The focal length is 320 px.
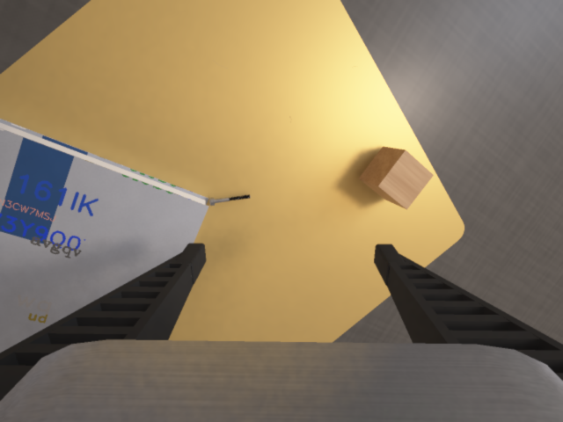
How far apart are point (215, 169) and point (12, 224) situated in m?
0.12

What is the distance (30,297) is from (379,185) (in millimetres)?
226

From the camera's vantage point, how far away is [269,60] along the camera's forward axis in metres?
0.20

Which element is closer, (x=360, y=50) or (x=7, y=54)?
(x=7, y=54)

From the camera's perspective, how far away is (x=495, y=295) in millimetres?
303

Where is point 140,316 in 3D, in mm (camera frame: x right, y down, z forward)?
(-46, 34, 104)

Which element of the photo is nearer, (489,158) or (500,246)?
(489,158)

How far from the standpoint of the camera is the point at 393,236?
0.26 m

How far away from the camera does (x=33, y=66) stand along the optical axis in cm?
17.8

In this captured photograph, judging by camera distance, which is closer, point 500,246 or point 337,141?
point 337,141

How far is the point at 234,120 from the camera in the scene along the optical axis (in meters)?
0.21

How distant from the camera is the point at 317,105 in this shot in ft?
0.71

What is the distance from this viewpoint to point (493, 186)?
0.27 m

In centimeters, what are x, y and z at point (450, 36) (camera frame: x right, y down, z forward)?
(11.9, -12.3, 22.5)

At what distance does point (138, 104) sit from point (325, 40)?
0.12 metres

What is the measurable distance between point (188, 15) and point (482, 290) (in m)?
0.33

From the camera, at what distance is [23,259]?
0.18 m
